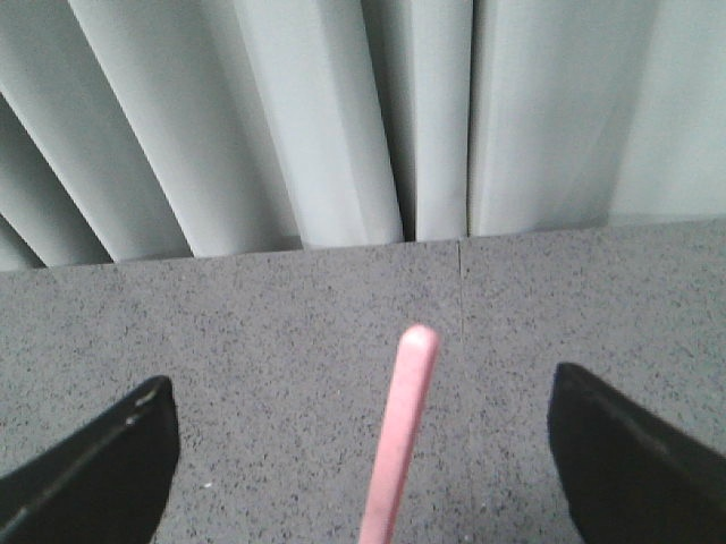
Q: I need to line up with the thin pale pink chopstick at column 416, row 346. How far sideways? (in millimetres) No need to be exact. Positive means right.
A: +9
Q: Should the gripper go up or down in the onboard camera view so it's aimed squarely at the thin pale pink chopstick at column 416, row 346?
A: up
